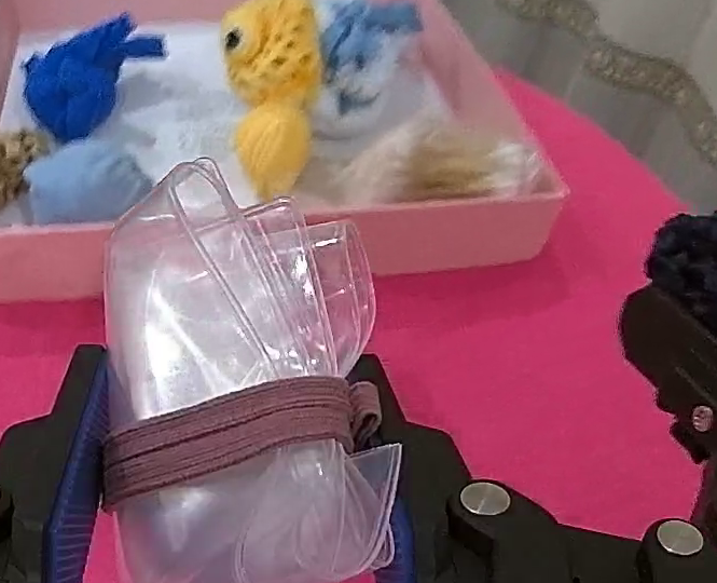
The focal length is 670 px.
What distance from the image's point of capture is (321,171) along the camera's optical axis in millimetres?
341

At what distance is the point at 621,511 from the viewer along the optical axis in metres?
0.26

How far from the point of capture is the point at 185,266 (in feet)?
0.41

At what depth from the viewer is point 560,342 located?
1.025 ft

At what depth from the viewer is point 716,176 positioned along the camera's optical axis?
97.2 centimetres

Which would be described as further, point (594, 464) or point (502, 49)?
point (502, 49)

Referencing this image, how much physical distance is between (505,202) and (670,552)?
9.31 inches

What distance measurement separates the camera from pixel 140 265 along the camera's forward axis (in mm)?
125

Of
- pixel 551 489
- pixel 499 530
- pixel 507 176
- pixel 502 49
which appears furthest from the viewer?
pixel 502 49

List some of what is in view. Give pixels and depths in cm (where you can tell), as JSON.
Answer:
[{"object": "yellow crocheted fish", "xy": [276, 82], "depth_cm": 31.3}, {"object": "rolled clear plastic bag", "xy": [238, 363]}, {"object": "mauve elastic band", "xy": [228, 438]}, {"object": "pink box", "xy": [449, 239], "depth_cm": 31.0}, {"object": "small tan scrunchie", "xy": [1, 168], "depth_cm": 28.8}, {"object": "pale blue ball", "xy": [82, 185], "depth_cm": 28.1}]

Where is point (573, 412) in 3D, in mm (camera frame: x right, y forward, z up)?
(96, 289, -56)

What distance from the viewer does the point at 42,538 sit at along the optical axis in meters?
0.07

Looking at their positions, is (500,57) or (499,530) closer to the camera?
(499,530)

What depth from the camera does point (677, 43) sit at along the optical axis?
947 millimetres

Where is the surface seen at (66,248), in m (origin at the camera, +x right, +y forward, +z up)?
(-0.118, 0.259, 0.015)

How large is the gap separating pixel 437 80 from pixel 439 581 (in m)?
0.39

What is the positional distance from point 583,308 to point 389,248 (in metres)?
0.11

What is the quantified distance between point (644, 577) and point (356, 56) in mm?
300
